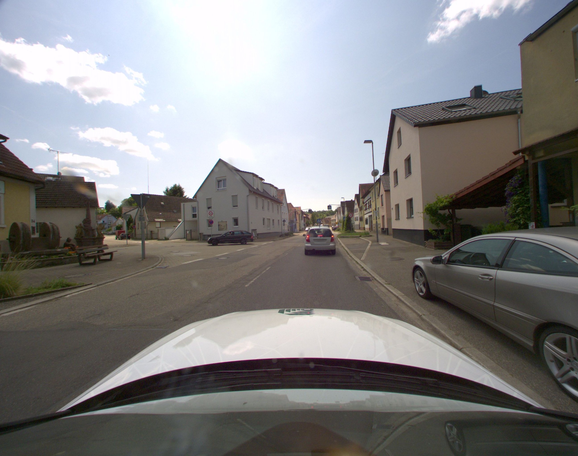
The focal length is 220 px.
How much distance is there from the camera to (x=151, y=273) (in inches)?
300

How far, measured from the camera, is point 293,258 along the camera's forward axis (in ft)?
36.4

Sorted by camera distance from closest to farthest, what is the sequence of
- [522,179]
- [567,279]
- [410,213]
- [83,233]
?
[567,279] < [522,179] < [410,213] < [83,233]

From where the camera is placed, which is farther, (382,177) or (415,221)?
(382,177)

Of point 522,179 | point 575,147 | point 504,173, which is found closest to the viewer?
point 575,147

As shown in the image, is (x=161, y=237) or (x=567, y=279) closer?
(x=567, y=279)

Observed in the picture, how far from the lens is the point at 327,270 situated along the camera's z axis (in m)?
7.71

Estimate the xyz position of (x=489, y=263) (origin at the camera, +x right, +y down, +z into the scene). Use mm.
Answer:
(2568, 469, 2828)

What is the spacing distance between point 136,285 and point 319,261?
6.68 m

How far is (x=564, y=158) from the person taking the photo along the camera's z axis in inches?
273

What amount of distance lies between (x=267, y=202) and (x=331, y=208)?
16165 millimetres

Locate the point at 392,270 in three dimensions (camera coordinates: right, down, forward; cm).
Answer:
(328, 142, 715)

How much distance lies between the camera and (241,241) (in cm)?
2131

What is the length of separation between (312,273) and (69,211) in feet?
87.2

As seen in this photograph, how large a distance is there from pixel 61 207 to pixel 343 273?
27529 millimetres

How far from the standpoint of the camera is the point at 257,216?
31206 mm

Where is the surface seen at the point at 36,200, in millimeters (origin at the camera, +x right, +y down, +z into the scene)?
(-16560, -1679, 13931)

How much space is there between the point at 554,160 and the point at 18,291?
605 inches

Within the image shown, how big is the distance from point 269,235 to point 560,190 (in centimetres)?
3261

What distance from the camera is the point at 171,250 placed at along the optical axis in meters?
16.2

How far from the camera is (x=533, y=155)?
657 cm

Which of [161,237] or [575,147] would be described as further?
[161,237]

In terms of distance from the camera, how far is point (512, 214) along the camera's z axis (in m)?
7.12
